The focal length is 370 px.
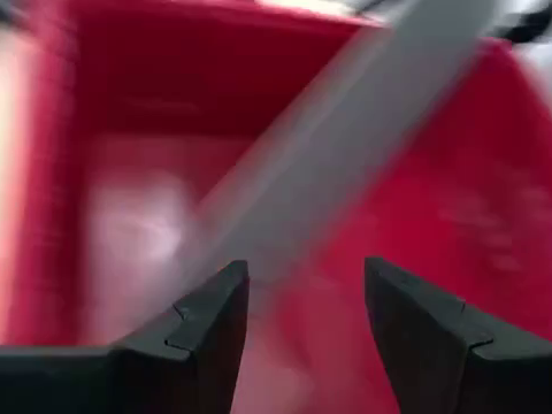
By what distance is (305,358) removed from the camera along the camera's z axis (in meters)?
0.43

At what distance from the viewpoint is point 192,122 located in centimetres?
50.9

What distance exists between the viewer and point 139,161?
0.50 meters

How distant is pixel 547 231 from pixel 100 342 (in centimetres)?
52.8

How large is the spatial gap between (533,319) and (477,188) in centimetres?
19.0

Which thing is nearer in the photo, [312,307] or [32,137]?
[32,137]

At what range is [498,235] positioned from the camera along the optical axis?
0.52m

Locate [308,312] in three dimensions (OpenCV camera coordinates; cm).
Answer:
(4.0, 13.0, 45.7)

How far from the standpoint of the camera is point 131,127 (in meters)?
0.50

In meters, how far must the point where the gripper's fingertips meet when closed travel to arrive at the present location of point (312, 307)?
0.37

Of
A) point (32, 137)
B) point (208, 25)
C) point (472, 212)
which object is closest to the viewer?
point (32, 137)

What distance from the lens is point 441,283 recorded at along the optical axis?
1.731 feet

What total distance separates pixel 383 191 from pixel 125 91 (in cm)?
39.0

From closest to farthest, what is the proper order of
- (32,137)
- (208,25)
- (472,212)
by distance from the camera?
(32,137)
(208,25)
(472,212)

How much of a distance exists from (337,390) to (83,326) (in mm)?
286

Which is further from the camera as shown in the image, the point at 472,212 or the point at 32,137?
the point at 472,212

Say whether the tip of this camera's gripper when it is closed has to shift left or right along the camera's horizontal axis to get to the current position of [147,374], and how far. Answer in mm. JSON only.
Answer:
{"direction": "left", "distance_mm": 24}

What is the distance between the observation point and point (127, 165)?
1.602 ft

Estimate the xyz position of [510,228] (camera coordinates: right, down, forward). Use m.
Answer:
(0.315, 0.029, 0.498)

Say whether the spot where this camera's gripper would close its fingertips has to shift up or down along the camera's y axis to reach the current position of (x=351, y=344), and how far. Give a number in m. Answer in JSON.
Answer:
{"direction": "down", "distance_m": 0.147}

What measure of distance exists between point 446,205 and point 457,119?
0.444 feet

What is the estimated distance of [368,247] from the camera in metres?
0.53

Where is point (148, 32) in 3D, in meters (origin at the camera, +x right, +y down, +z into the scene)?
(-0.130, -0.178, 0.380)

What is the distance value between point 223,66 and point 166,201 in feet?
0.60

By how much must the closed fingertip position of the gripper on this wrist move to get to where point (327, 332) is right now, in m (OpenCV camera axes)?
(0.052, 0.133, 0.341)

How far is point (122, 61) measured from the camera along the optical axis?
40.2cm
